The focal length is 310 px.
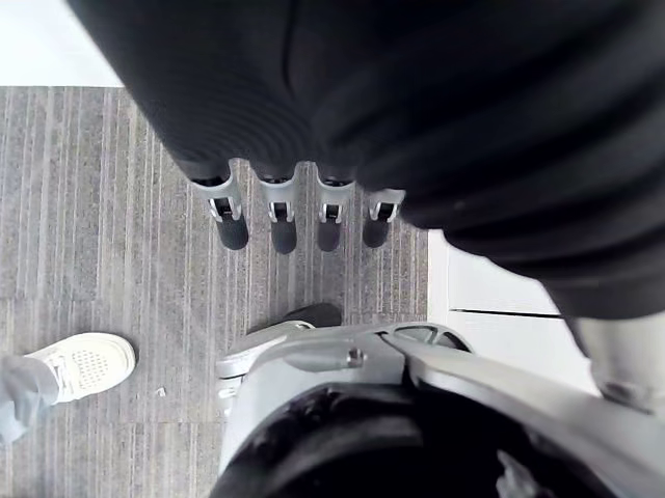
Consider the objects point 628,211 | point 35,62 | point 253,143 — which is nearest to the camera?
point 628,211

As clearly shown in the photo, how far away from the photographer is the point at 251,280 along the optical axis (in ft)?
1.89

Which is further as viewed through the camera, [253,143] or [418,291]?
[418,291]

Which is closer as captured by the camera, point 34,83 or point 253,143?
point 253,143

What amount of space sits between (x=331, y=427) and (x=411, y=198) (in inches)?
2.28

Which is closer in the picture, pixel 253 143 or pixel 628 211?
pixel 628 211

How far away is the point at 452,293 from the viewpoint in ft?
1.68

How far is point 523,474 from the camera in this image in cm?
6.3

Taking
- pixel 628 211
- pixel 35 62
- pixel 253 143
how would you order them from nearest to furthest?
1. pixel 628 211
2. pixel 253 143
3. pixel 35 62

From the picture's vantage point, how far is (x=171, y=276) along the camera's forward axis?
56.6 centimetres

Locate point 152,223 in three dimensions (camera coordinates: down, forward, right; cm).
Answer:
(-6.1, 57.0, -34.5)

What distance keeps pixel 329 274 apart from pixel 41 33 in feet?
2.00

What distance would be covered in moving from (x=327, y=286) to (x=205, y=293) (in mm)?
222

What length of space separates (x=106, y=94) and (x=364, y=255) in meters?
0.56

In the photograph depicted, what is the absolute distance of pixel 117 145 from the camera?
0.57 metres

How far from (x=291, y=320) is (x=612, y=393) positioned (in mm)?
486

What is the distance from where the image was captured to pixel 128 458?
0.55 meters

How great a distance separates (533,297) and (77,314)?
0.70m

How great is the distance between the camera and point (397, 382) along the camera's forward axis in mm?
82

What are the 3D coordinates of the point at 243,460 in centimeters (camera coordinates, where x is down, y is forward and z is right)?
(4.5, 6.9, -2.2)

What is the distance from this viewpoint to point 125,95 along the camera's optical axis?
0.58 m

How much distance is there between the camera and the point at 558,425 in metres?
0.06

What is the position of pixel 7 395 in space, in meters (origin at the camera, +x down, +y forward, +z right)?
(0.197, 0.434, -0.474)
